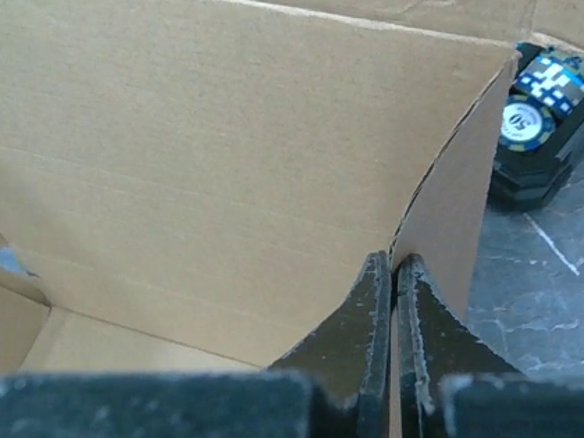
<question>Say how far the point at (74, 110) is from the point at (561, 178). Give it in cm.</question>
<answer>around 25.9 cm</answer>
<question>Please compute the straight-line distance between the point at (209, 146) and the point at (536, 274). Give it in cm.</question>
<answer>around 23.0 cm</answer>
<question>Who's farther from the camera here, the point at (160, 256) or the point at (430, 282)?</question>
<answer>the point at (160, 256)</answer>
<question>How far is the point at (273, 171) from where the picture was taken? Give it in cm.</question>
<answer>around 20.6 cm</answer>
<question>Does the camera see the point at (536, 274) from a shorter distance than the point at (74, 110)?</question>
<answer>no</answer>
